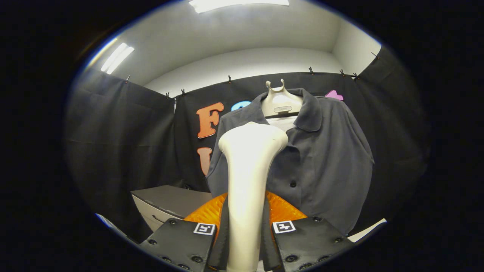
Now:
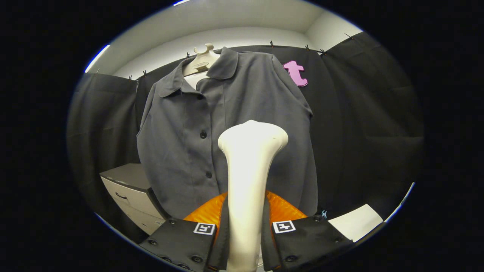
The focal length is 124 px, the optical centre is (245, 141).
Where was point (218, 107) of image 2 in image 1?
[310, 159]
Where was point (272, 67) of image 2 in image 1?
[347, 117]
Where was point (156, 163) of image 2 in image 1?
hidden
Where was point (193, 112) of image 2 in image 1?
[287, 163]
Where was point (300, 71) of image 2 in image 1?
hidden
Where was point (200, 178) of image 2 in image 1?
hidden
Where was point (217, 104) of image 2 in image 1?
[309, 157]
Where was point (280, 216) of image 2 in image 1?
on the gripper
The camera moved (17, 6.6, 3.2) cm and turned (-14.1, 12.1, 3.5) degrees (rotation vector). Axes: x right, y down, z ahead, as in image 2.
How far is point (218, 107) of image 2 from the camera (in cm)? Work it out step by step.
Same point in image 1: (310, 159)
Lens distortion: too large to triangulate
Estimated depth: about 28.6 cm
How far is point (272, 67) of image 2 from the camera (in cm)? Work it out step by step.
Same point in image 1: (347, 117)
Lens distortion: too large to triangulate
Estimated depth: about 27.7 cm
